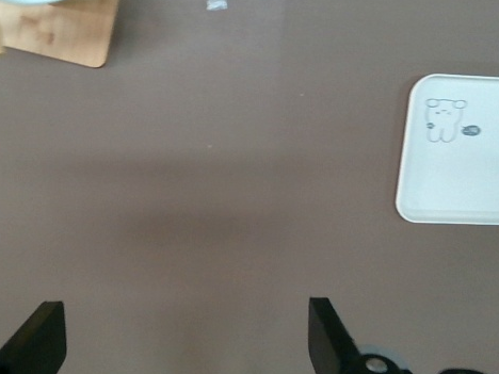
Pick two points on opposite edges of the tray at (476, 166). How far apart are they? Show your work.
True span ≈ 21.9 cm
Opposite edges: (474, 223), (478, 77)
Apparent span = √((478 − 474)² + (223 − 77)²) = 146 px
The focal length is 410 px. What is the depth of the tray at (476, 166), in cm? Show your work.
Distance = focal length × true span / apparent span = 410 × 21.9 / 146 = 61.5 cm
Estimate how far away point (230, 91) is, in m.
0.572
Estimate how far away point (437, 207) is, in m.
0.618
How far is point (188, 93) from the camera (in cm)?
57.0
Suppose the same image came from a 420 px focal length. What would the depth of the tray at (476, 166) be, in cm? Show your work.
Distance = focal length × true span / apparent span = 420 × 21.9 / 146 = 63.0 cm
